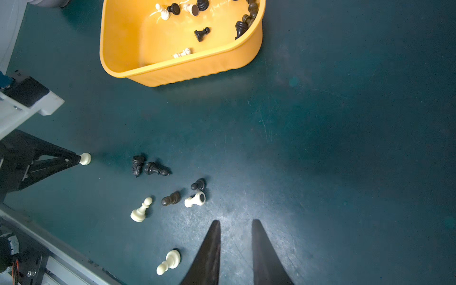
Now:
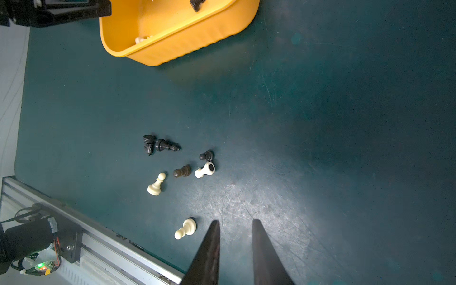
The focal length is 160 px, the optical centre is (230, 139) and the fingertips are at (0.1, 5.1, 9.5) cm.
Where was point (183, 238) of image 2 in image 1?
[165, 273]
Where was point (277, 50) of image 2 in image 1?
[275, 89]
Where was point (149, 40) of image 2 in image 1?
[151, 67]
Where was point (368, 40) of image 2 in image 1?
[359, 92]
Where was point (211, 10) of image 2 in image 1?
[217, 49]
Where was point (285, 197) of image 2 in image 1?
[275, 235]
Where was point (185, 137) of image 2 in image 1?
[177, 162]
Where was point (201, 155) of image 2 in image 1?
[193, 184]
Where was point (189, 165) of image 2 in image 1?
[178, 192]
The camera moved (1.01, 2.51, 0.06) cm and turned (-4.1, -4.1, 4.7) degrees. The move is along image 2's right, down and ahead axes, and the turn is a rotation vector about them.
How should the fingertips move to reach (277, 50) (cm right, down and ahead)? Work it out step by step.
Same point in image 1: (275, 89)
Lens distortion: small, but non-square pixels can throw off triangulation
Depth ≈ 21.9 cm
Right of the camera ≈ 6.4 cm
Down from the camera ≈ -11.3 cm
Offset = (right, down, depth) - fingertips = (6.4, -11.3, 21.9) - (0.1, 5.1, 9.5) = (6.3, -16.4, 12.4) cm
Between the fingers? no
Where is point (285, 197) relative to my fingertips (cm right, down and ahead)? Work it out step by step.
Same point in image 1: (275, 235)
Lens distortion: small, but non-square pixels can throw off triangulation
Depth ≈ 20.6 cm
Right of the camera ≈ 7.0 cm
Down from the camera ≈ 6.9 cm
Offset = (right, down, depth) - fingertips = (7.0, 6.9, 20.6) - (0.1, 5.1, 9.5) = (6.9, 1.8, 11.1) cm
Between the fingers? no
